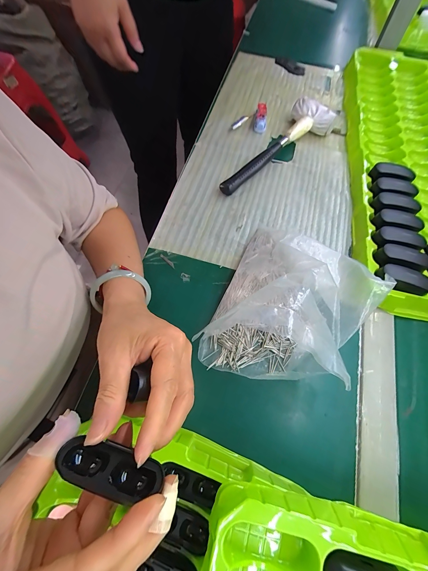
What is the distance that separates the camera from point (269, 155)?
0.409 metres

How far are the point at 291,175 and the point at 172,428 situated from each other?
41.0 cm

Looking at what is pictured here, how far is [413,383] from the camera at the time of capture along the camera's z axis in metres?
0.274

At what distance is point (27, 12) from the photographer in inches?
49.41

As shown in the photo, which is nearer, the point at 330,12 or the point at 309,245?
the point at 309,245

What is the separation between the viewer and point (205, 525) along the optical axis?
0.681ft

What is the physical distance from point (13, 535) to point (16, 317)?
131 millimetres

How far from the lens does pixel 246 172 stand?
0.389 meters

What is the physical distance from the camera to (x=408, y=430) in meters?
0.255

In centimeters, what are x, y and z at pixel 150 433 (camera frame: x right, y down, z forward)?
(-3.7, 9.0, 14.5)

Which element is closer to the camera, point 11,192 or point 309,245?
point 11,192

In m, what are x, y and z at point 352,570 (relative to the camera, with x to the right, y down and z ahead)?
(0.101, 0.208, 0.164)

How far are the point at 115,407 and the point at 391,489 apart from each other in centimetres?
27.9

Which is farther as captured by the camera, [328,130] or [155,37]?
[155,37]

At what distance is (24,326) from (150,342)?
101 mm

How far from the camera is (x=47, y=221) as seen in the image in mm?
226

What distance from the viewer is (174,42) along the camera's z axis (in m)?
0.796

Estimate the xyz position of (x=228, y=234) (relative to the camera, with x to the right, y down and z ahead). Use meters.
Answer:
(0.022, -0.071, 0.359)

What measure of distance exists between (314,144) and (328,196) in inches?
4.84

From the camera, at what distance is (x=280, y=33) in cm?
84.2

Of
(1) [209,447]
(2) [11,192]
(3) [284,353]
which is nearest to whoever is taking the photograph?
(2) [11,192]

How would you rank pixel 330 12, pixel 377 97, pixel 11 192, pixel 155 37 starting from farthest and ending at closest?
pixel 155 37, pixel 330 12, pixel 377 97, pixel 11 192

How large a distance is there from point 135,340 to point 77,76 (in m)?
1.848
